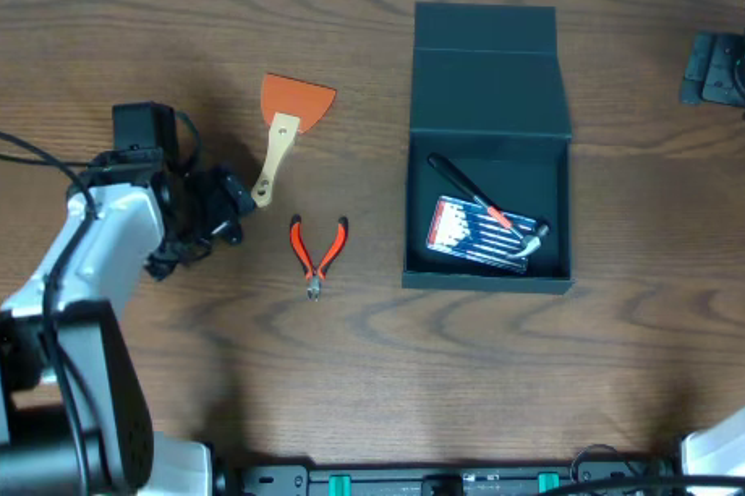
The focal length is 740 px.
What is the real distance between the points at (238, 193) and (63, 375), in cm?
41.2
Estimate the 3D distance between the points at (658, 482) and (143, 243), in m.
0.53
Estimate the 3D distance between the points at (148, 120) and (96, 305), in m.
0.29
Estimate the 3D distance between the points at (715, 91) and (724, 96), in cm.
1.0
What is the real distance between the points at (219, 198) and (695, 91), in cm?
50.8
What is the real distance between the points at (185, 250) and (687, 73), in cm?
55.2
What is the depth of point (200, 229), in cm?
78.8
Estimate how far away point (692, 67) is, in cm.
72.0
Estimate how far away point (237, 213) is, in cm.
81.7
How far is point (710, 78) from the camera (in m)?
0.70
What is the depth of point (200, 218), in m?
0.78
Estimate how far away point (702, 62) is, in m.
0.72
